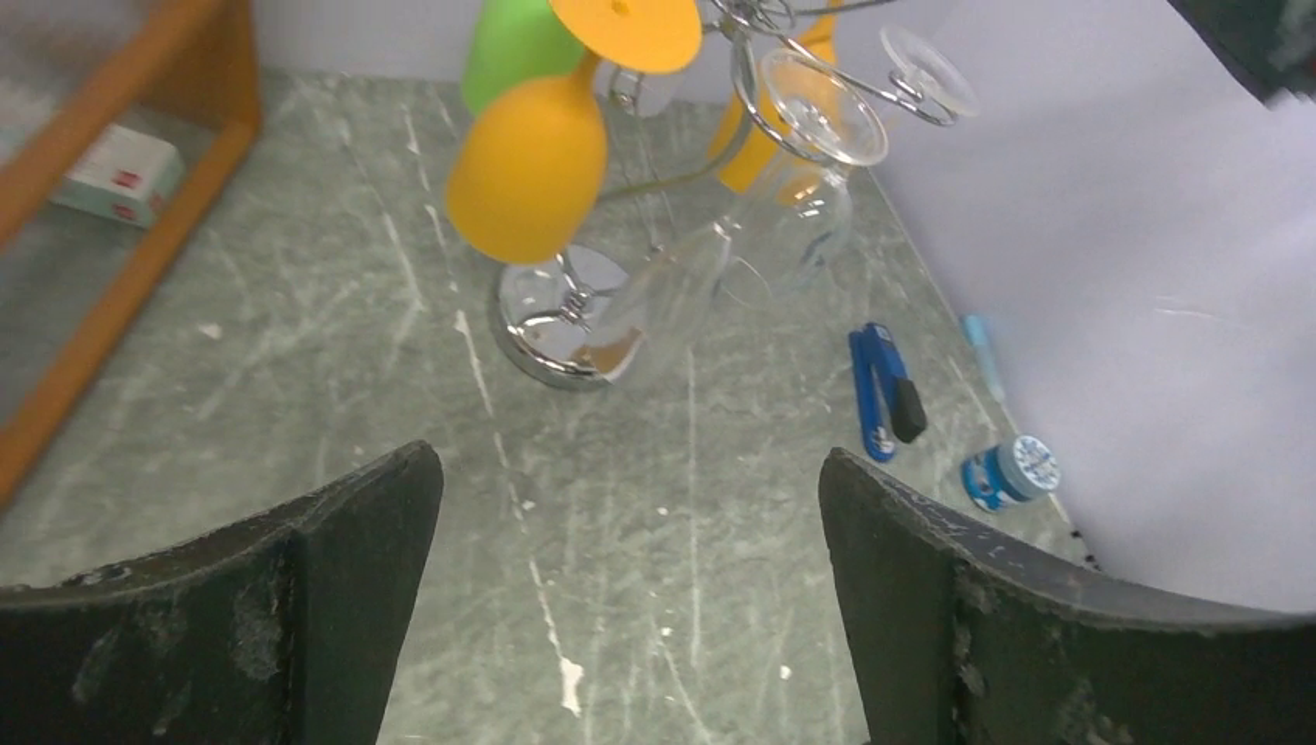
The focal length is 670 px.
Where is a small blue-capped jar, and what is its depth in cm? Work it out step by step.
Position in the image: (1012, 474)
Edges: (969, 494), (1054, 456)
Apparent size = √((1054 - 969)² + (494 - 456)²) = 93 px
Physical size ≈ 9.0 cm
Depth = focal length × physical size / apparent size = 670 × 9.0 / 93 = 64.8 cm
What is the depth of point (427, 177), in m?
0.614
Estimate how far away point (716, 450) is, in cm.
60.3
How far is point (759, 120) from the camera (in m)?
0.288
